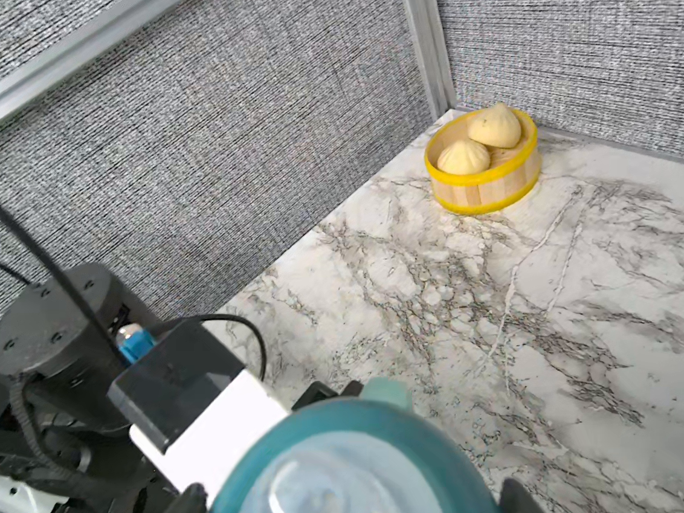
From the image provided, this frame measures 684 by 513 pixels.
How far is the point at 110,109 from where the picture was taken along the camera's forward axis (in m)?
0.594

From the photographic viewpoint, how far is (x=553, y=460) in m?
0.365

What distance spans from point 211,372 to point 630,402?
1.347 ft

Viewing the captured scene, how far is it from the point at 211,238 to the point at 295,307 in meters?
0.210

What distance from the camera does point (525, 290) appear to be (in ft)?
1.629

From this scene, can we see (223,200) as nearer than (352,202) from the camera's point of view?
Yes

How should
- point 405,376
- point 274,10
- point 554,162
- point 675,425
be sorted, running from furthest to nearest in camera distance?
point 274,10
point 554,162
point 405,376
point 675,425

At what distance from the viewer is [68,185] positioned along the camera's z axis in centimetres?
59.9

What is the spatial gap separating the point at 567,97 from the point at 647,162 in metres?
0.161

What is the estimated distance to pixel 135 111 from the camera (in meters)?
0.611

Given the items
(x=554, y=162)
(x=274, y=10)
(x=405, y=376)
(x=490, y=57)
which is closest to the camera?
(x=405, y=376)

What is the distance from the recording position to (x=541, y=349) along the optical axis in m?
0.439

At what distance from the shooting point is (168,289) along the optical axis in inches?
28.45

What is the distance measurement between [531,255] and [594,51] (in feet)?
0.947

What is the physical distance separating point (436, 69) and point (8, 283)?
80.8 cm

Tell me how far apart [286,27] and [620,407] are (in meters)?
0.670

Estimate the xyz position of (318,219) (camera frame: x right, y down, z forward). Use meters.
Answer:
(-0.048, -0.069, 0.837)

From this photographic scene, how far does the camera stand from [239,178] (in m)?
0.725

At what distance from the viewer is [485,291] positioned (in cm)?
51.8

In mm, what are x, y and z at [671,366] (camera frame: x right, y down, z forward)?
(317, 99, 377)

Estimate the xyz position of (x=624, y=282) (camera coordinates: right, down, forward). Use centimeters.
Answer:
(32.2, 2.8, 45.1)

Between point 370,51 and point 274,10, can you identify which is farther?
point 370,51

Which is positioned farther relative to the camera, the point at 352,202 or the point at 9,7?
the point at 352,202
